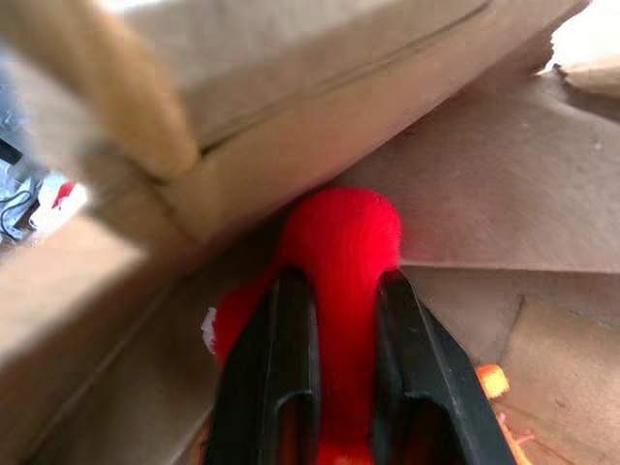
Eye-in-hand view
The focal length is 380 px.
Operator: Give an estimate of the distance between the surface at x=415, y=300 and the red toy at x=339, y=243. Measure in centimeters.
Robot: 2.0cm
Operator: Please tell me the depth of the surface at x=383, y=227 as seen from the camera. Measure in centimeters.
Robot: 8.8cm
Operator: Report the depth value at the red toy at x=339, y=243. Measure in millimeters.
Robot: 83mm
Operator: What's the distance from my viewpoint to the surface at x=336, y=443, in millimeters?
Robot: 73mm
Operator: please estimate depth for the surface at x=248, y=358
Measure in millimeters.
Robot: 65mm
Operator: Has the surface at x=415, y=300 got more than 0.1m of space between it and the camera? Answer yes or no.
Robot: No
